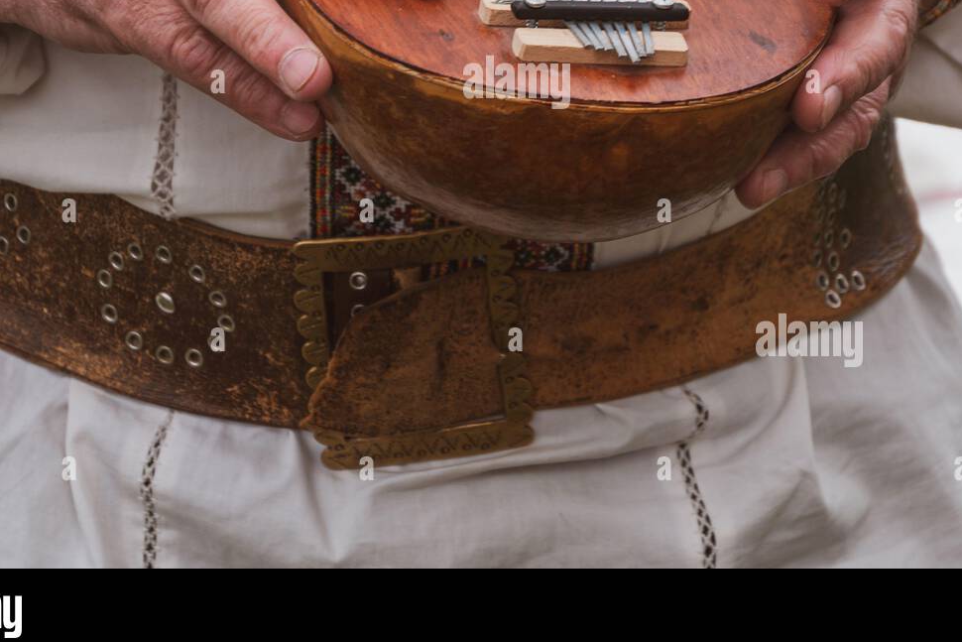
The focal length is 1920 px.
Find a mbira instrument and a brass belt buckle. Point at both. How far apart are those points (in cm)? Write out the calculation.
Mbira instrument: at (566, 55), depth ~ 57.0 cm
Brass belt buckle: at (499, 331), depth ~ 70.0 cm
Difference across the image ~ 9.9 cm
Depth difference = 70.0 - 57.0 = 13.0 cm
Straight-line distance = sqrt(difference across the image**2 + depth difference**2) = sqrt(9.9**2 + 13.0**2) = 16.3 cm
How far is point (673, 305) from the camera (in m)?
0.724
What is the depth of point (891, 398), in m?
0.790
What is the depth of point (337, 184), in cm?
68.8
